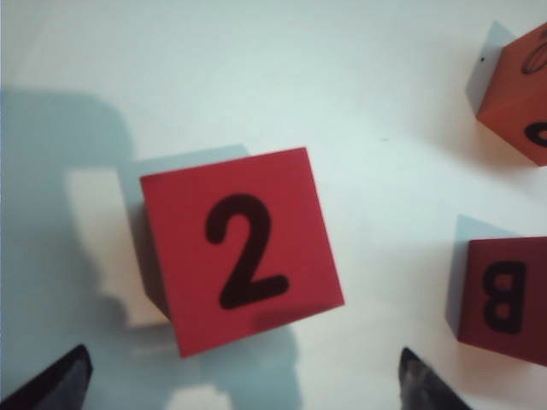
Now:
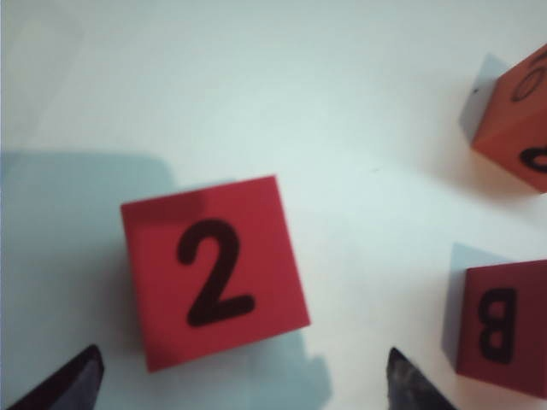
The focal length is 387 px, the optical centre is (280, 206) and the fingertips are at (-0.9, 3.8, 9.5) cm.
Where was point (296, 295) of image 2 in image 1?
[330, 275]
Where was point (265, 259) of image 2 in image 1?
[298, 237]
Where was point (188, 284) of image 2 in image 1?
[218, 265]
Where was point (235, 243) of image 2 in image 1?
[266, 221]
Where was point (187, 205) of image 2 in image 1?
[213, 178]
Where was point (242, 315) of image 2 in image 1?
[276, 296]
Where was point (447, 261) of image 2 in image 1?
[452, 233]
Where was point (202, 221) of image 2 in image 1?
[230, 196]
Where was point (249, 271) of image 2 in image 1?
[282, 250]
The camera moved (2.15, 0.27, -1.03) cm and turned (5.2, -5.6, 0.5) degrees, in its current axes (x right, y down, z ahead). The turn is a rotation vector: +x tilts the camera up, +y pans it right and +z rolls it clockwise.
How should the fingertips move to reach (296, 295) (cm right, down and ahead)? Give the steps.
Same point in image 1: (330, 275)
Lens distortion: small
With the camera's turn undone = (330, 275) rotated by (-5.2, 5.6, -0.5) degrees = (371, 313)
Shift in x = 371 - 296 = 75 px
Pixels from centre = 371 - 280 = 91 px
Depth = (focal length * move right - pixels from centre * move ahead) / shift = (387 * 2.15 - 91 * (-1.03)) / 75 = (832.05 - (-93.73)) / 75 = 925.78 / 75 = 12.3 cm
Right of the camera = (x - centre x) * depth / focal length = (296 - 280) * 12.3 / 387 = 0.5 cm
Down from the camera = (y - centre y) * depth / focal length = (295 - 206) * 12.3 / 387 = 2.8 cm
Offset = (right, down, depth) - fingertips = (0.5, 2.8, 12.3) - (-0.9, 3.8, 9.5) = (1.4, -1.0, 2.8) cm
Between the fingers? no
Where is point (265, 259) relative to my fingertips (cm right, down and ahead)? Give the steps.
Same point in image 1: (298, 237)
Lens distortion: small
With the camera's turn undone = (298, 237) rotated by (-5.2, 5.6, -0.5) degrees = (337, 273)
Shift in x = 337 - 265 = 72 px
Pixels from centre = 337 - 280 = 57 px
Depth = (focal length * move right - pixels from centre * move ahead) / shift = (387 * 2.15 - 57 * (-1.03)) / 72 = (832.05 - (-58.71)) / 72 = 890.76 / 72 = 12.4 cm
Right of the camera = (x - centre x) * depth / focal length = (265 - 280) * 12.4 / 387 = -0.5 cm
Down from the camera = (y - centre y) * depth / focal length = (259 - 206) * 12.4 / 387 = 1.7 cm
Offset = (right, down, depth) - fingertips = (-0.5, 1.7, 12.4) - (-0.9, 3.8, 9.5) = (0.4, -2.1, 2.9) cm
Between the fingers? no
